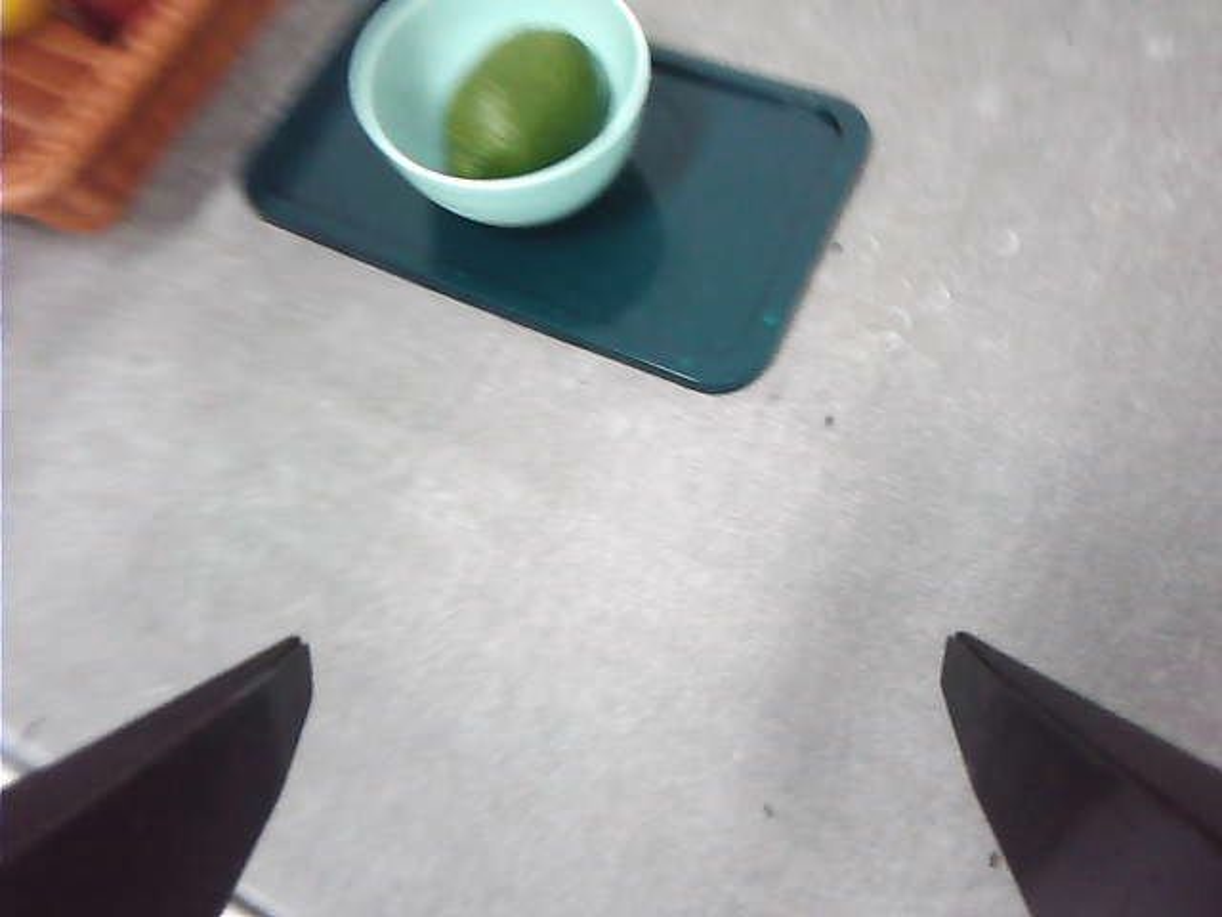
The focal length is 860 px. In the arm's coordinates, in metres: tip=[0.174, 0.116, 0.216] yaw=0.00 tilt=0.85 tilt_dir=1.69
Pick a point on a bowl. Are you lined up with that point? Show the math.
Bowl: at (413, 132)
Going straight down, the gripper lands at: (700, 803)
Error right in the picture: about -0.110 m
Error up in the picture: about 0.261 m
Picture right, in the arm's axes = (cos(yaw), sin(yaw)) = (cos(0.00), sin(0.00)) = (1.000, 0.000)
Picture up, in the arm's axes = (-sin(yaw), cos(yaw)) = (0.000, 1.000)
Move = error right * picture right + error up * picture up = -0.110 * (1.000, 0.000) + 0.261 * (0.000, 1.000) = (-0.110, 0.261) m
Goal = tip + move = (0.174, 0.116) + (-0.110, 0.261) = (0.064, 0.377) m
Length of the move = sqrt((-0.110)^2 + 0.261^2) = 0.283 m
Lined up (within 0.02 m)? 0.283 >= 0.02, so no
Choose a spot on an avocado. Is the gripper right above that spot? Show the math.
Avocado: at (524, 102)
Going straight down, the gripper lands at: (700, 803)
Error right in the picture: about -0.059 m
Error up in the picture: about 0.259 m
Picture right, in the arm's axes = (cos(yaw), sin(yaw)) = (cos(0.00), sin(0.00)) = (1.000, 0.000)
Picture up, in the arm's axes = (-sin(yaw), cos(yaw)) = (0.000, 1.000)
Move = error right * picture right + error up * picture up = -0.059 * (1.000, 0.000) + 0.259 * (0.000, 1.000) = (-0.059, 0.259) m
Goal = tip + move = (0.174, 0.116) + (-0.059, 0.259) = (0.115, 0.375) m
Length of the move = sqrt((-0.059)^2 + 0.259^2) = 0.266 m
Lined up (within 0.02 m)? 0.266 >= 0.02, so no
